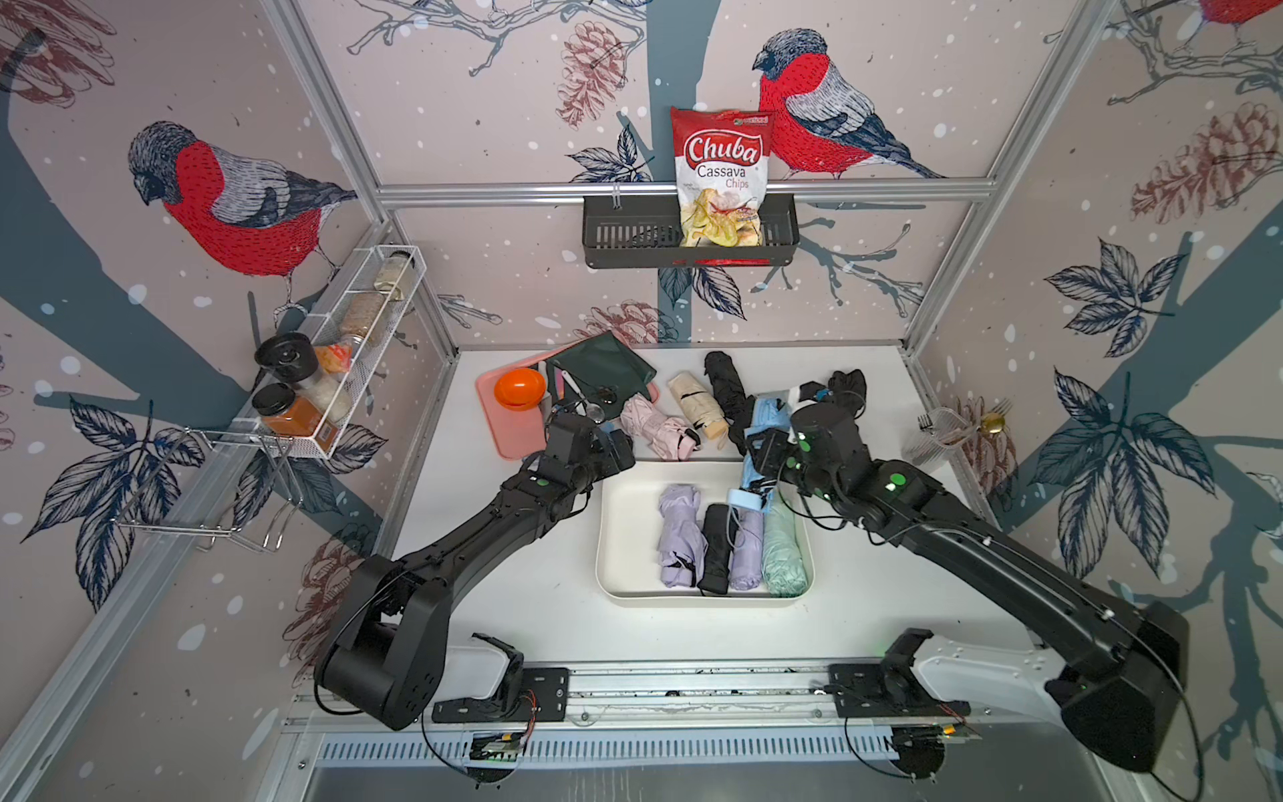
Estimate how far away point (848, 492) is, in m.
0.557
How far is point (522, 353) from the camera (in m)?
1.239
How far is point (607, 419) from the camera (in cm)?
108.3
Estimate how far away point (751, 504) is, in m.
0.744
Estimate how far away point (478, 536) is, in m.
0.522
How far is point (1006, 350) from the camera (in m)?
0.946
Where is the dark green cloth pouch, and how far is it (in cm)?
(603, 362), 119.6 cm
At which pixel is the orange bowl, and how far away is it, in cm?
(520, 389), 109.1 cm
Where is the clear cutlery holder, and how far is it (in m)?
(943, 436), 0.984 m
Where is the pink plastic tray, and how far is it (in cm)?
(512, 432), 107.6 cm
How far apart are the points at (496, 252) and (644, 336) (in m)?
0.408
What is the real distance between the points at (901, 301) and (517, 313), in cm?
95.8
